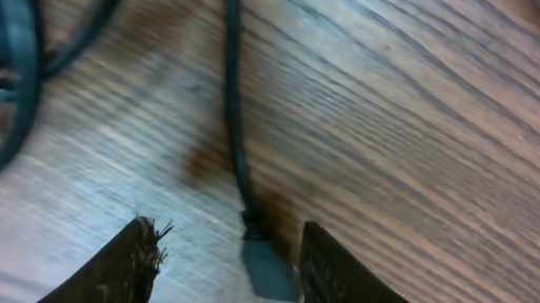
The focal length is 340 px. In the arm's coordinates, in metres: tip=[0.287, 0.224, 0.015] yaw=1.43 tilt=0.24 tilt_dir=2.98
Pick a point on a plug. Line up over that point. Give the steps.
Plug: pixel (266, 266)
Going straight down, the gripper lands at: (232, 200)
Offset right in the image ≈ 0.012 m
Offset up in the image ≈ -0.023 m
Image right, in the arm's axes = (cos(yaw), sin(yaw)) = (cos(1.43), sin(1.43)) = (0.140, 0.990)
Image up, in the arm's axes = (-sin(yaw), cos(yaw)) = (-0.990, 0.140)
Move = offset right × image right + offset up × image up = 0.012 × (0.140, 0.990) + (-0.023) × (-0.990, 0.140) = (0.024, 0.009) m
Target = tip + move = (0.287, 0.224) + (0.024, 0.009) = (0.311, 0.233) m
Distance to move = √(0.024² + 0.009²) = 0.026 m
Lined up already (within 0.02 m)? 0.026 ≥ 0.02, so no
